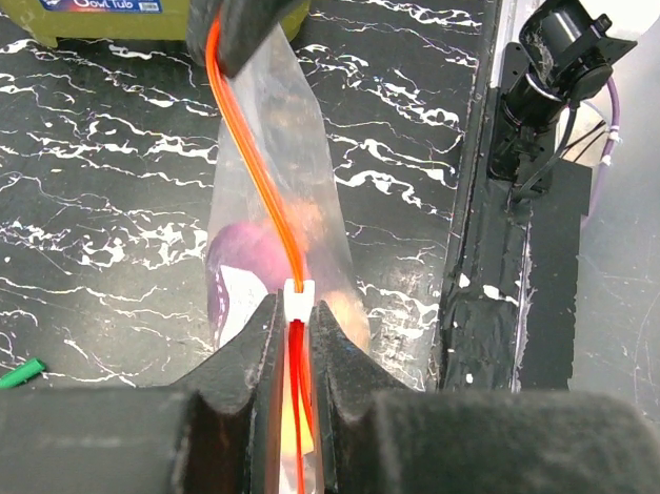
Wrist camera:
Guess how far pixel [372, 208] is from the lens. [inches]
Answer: 18.8 in.
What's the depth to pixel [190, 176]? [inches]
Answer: 18.4 in.
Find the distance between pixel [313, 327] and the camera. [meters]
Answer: 0.118 m.
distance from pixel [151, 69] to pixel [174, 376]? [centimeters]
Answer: 34.7 cm.
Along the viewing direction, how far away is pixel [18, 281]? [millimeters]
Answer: 406 mm.
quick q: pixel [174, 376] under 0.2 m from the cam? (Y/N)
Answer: N.
